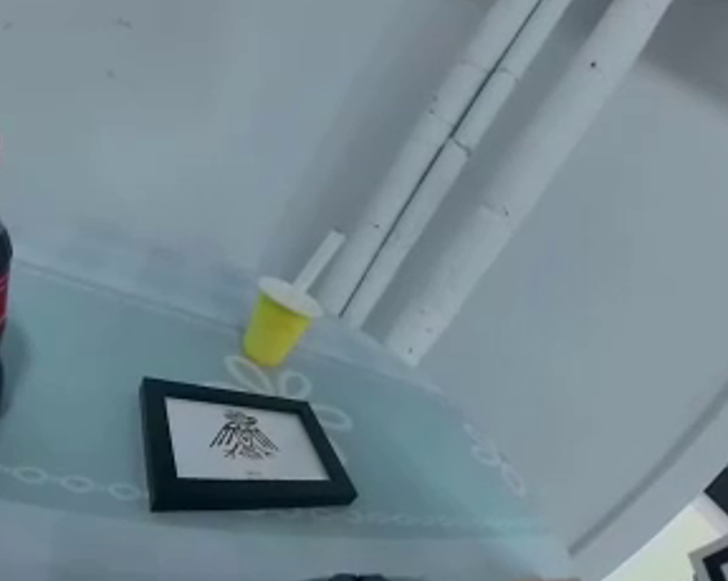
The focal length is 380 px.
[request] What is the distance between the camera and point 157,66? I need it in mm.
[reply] 549 mm
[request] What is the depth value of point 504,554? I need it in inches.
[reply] 11.9 in
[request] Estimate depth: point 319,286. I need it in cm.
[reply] 79.7 cm
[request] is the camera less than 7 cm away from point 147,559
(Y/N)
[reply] N
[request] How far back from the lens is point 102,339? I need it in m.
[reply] 0.284 m
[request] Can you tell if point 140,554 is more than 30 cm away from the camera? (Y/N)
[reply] N
